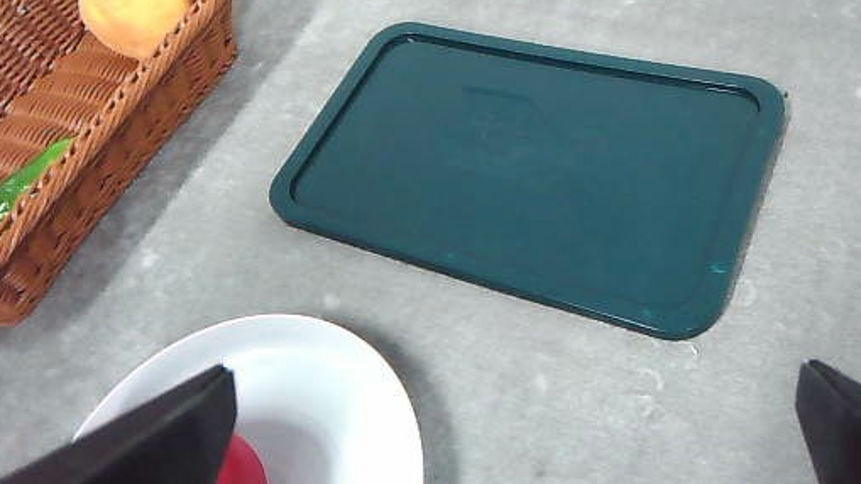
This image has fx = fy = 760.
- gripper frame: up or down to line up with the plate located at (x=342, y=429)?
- Move the gripper down.
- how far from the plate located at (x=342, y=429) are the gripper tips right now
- The plate located at (x=342, y=429) is 25.7 cm away.
